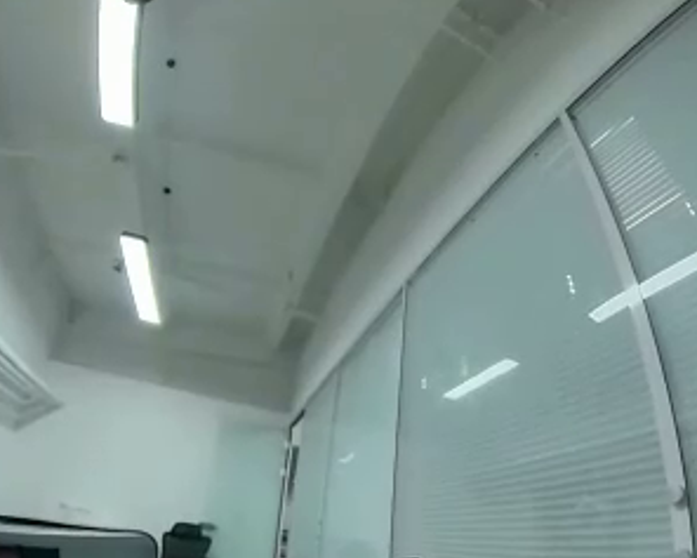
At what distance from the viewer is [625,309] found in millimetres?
610

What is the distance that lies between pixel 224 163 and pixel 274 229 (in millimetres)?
738

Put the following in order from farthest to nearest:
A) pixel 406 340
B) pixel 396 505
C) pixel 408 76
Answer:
pixel 408 76 → pixel 406 340 → pixel 396 505

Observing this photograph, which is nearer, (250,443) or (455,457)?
(455,457)

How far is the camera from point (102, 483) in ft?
11.15

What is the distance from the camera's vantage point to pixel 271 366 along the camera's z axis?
15.892 feet

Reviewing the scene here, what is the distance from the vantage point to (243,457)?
3.96 m

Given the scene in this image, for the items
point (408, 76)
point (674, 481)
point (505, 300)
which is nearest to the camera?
point (674, 481)

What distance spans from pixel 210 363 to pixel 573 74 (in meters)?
4.79

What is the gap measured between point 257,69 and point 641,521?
2904 millimetres

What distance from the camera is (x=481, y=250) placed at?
1291 mm

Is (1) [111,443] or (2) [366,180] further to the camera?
(1) [111,443]

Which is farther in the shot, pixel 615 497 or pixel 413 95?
pixel 413 95

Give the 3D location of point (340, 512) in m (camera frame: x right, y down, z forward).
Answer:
(-0.092, 1.264, 1.698)

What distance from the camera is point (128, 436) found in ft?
12.53

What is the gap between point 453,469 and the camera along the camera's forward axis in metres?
0.94

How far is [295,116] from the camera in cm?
259.9

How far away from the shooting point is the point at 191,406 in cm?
424.9

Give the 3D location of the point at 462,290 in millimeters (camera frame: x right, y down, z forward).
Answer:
(425, 33, 1307)

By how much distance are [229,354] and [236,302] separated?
89.5 cm

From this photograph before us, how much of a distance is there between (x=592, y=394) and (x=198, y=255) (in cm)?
388.6

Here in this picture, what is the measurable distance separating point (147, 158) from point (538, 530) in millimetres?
3571

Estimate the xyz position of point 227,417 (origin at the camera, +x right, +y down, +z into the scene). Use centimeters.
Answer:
(-158.2, 166.3, 425.0)
